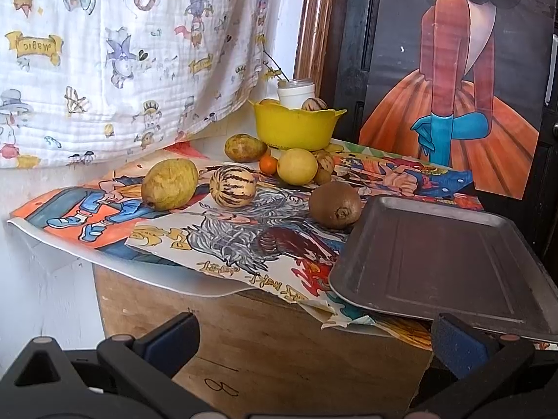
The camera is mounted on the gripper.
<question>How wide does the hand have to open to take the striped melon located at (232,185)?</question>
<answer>Just about 5.2 cm.</answer>
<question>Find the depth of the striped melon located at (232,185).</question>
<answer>37.7 cm or so.</answer>
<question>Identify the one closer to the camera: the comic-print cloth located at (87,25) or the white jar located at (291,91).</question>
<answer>The comic-print cloth, it seems.</answer>
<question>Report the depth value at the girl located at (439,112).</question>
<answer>The camera is 105.9 cm from the girl located at (439,112).</answer>
